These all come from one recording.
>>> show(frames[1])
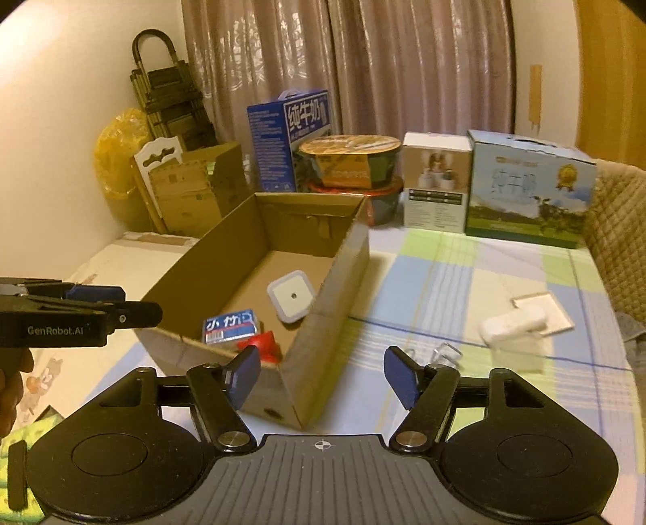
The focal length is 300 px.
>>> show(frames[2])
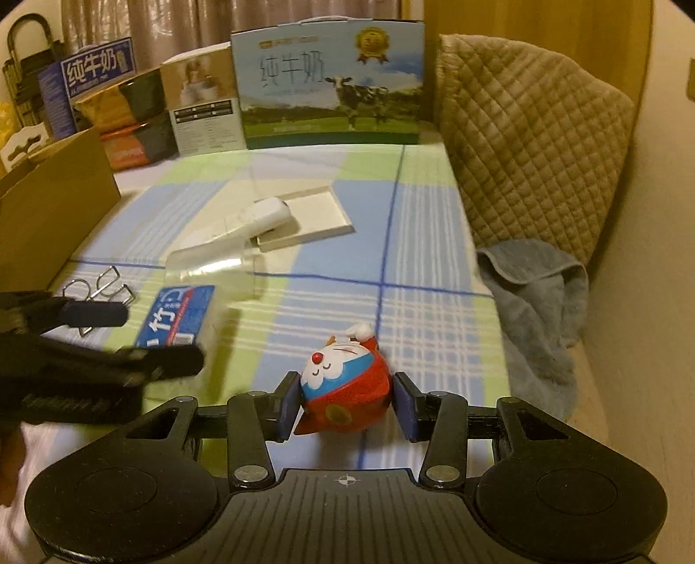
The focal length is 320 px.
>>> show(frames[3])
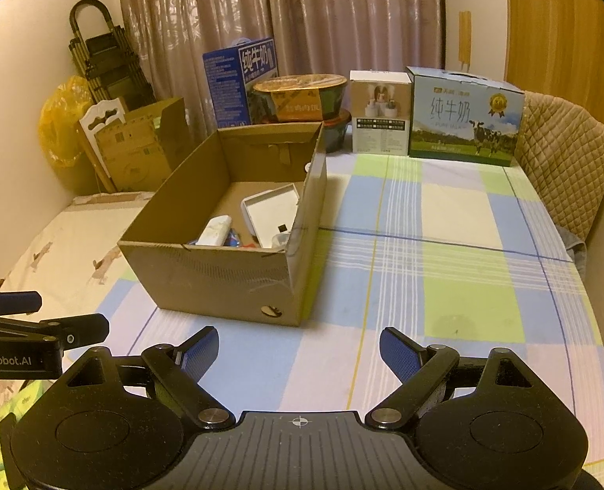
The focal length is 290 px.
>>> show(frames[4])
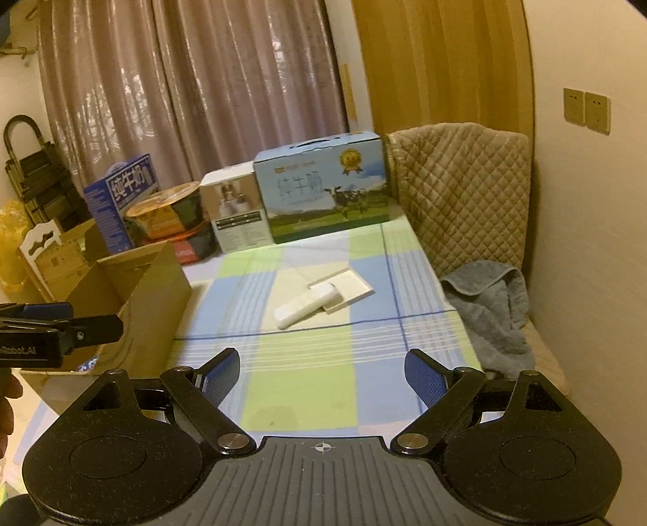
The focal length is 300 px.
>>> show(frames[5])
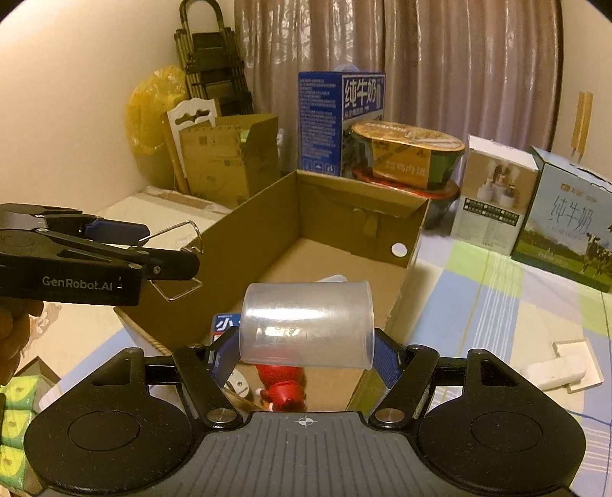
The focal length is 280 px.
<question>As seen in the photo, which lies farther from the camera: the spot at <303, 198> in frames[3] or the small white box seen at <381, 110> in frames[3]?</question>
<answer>I'd go with the small white box seen at <381, 110> in frames[3].</answer>
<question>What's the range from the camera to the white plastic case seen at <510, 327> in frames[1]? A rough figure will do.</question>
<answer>The white plastic case seen at <510, 327> in frames[1] sits about 357 millimeters away.</answer>
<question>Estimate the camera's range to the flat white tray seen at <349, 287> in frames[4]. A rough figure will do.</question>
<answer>529 millimeters.</answer>
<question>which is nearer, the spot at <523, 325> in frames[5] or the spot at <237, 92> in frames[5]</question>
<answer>The spot at <523, 325> in frames[5] is closer.</answer>
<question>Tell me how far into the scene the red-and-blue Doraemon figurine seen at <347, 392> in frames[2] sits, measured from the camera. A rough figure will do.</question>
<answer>I'd estimate 113 millimeters.</answer>
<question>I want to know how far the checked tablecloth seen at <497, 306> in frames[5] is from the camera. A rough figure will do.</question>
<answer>362 millimeters or so.</answer>
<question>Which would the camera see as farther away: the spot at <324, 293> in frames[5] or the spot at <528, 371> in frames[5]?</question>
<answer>Farther: the spot at <528, 371> in frames[5]</answer>
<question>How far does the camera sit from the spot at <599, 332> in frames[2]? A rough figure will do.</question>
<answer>The spot at <599, 332> in frames[2] sits about 620 millimeters away.</answer>
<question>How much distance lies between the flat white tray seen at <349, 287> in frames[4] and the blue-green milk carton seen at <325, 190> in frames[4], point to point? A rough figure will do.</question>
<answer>My estimate is 235 millimeters.</answer>
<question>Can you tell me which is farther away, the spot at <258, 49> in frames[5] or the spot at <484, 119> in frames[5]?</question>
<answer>The spot at <258, 49> in frames[5] is deeper.</answer>
